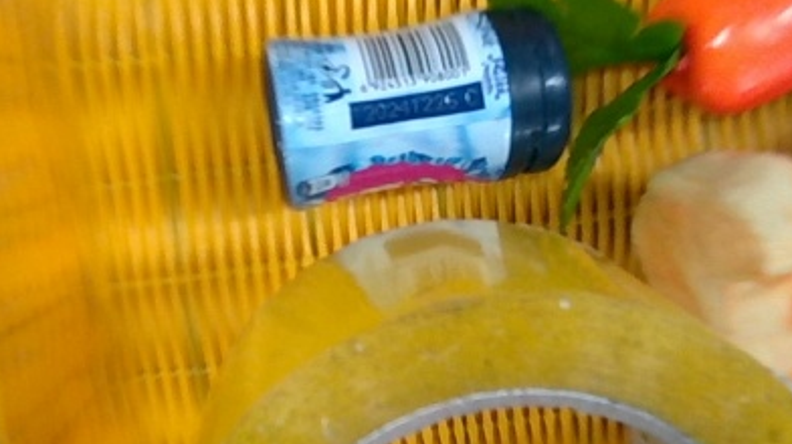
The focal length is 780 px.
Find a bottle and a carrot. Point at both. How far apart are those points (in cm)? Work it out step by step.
Bottle: at (457, 99), depth ≈ 20.1 cm
Carrot: at (766, 19), depth ≈ 21.1 cm
Offset across the image ≈ 9.0 cm
Depth offset = 21.1 - 20.1 = 1.0 cm
Distance = sqrt(offset across the image^2 + depth offset^2) = sqrt(9.0^2 + 1.0^2) = 9.1 cm
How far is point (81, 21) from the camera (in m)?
0.237
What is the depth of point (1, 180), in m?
0.216
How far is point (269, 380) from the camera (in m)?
0.117
